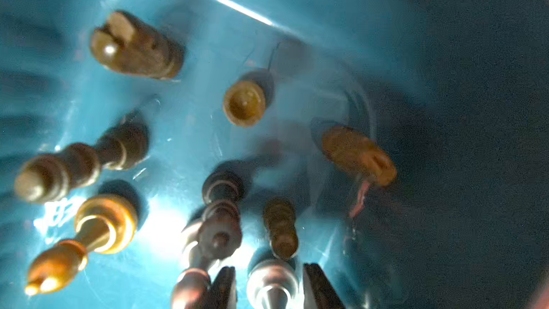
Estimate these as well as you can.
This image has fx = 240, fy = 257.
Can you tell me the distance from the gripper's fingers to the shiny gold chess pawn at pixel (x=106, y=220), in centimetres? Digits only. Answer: 7
